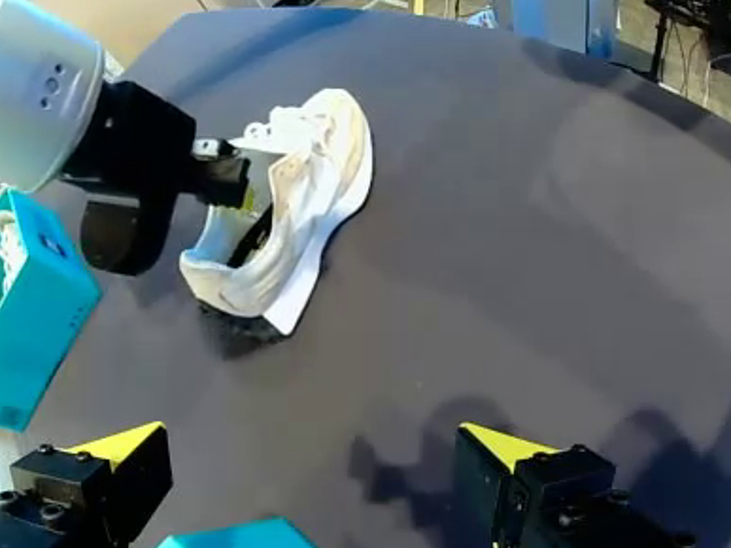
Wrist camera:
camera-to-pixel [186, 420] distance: 37 centimetres
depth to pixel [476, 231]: 37 centimetres
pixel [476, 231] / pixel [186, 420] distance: 35 centimetres
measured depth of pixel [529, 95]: 42 centimetres
